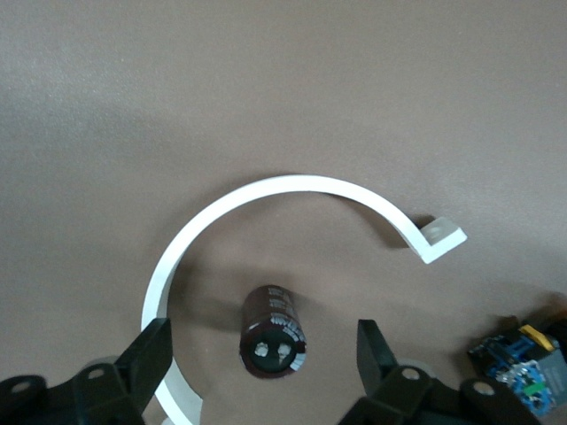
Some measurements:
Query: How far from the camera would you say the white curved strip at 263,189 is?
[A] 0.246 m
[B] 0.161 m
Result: B
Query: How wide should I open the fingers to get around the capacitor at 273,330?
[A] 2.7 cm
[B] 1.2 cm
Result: A
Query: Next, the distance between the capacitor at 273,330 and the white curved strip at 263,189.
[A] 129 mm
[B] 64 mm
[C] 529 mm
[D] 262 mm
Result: B
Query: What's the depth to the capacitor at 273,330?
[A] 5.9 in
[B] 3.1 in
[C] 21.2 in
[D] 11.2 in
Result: A
